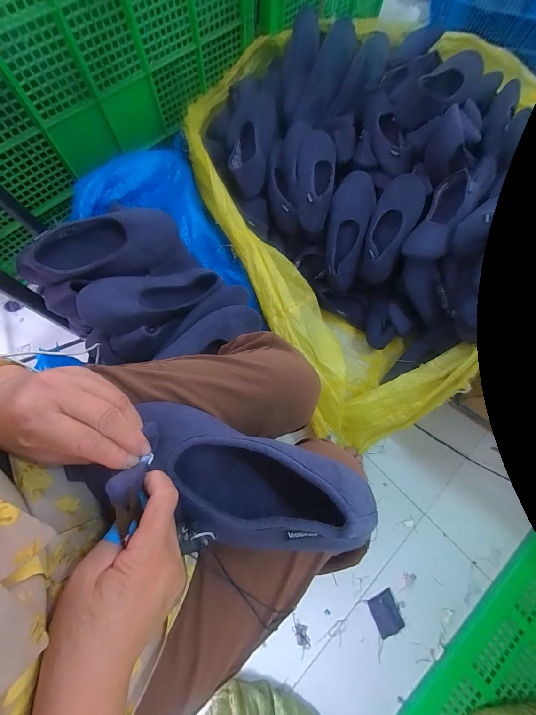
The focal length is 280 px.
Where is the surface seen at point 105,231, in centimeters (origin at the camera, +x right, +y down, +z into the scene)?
(-28.0, -21.6, 48.2)

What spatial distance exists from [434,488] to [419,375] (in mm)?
309

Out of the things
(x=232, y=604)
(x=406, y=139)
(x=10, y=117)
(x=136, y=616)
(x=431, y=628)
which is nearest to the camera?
(x=136, y=616)

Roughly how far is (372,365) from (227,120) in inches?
33.33

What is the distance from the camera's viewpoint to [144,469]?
0.759 feet

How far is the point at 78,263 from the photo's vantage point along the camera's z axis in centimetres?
44.7

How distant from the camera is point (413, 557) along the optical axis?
0.684 m

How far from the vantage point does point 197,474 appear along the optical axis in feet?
0.853

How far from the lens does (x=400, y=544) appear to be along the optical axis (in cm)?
69.0

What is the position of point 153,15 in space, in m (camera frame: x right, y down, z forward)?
(-0.256, -0.762, 0.626)

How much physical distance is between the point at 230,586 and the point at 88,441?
17.4 cm

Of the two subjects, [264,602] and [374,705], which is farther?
[374,705]

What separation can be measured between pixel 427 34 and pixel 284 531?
1363 millimetres

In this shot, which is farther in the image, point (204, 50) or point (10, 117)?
point (204, 50)

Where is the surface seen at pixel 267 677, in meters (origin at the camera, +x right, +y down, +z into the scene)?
(-0.001, 0.689, 0.605)

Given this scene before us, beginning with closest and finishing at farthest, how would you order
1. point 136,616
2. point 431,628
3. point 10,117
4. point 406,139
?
point 136,616
point 10,117
point 431,628
point 406,139

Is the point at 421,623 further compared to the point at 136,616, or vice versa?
the point at 421,623

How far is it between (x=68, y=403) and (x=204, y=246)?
576 mm

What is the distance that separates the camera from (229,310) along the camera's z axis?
526mm

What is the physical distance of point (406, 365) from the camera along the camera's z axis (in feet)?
2.383

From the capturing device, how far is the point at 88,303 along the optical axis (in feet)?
1.490

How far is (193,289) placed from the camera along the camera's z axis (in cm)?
51.8

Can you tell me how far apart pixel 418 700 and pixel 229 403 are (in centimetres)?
86.6
